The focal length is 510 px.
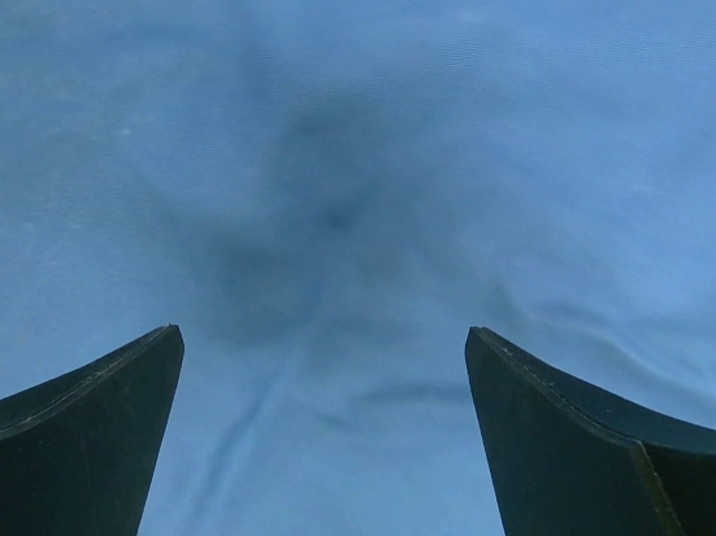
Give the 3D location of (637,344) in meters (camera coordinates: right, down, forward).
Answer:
(0.104, 0.029, 0.191)

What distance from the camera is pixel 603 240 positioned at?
17.7 centimetres

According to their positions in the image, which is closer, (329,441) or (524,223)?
(524,223)

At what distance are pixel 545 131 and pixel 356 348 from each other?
0.328 feet

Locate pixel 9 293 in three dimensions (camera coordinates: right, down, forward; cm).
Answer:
(-13.3, 1.0, 18.8)

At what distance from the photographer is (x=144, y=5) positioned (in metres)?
0.15

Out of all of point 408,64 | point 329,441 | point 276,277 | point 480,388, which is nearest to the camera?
point 480,388

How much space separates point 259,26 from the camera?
0.15 meters

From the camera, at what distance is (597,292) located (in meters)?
0.18

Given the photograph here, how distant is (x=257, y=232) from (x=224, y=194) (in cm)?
1.7

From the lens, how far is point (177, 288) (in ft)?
0.61

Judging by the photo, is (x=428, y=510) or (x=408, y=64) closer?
(x=408, y=64)

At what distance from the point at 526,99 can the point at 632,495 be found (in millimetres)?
128

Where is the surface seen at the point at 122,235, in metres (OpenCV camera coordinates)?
(-0.084, -0.012, 0.179)

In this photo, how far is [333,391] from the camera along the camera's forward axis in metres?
0.20

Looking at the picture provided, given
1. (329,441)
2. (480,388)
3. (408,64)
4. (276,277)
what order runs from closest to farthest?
(480,388)
(408,64)
(276,277)
(329,441)

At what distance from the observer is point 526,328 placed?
0.621 feet

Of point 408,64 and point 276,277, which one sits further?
point 276,277

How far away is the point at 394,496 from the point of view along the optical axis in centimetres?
21.9

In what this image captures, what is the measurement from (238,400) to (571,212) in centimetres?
14.3

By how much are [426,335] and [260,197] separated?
0.259 feet

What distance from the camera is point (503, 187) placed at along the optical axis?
0.562 feet

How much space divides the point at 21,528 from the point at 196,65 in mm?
133
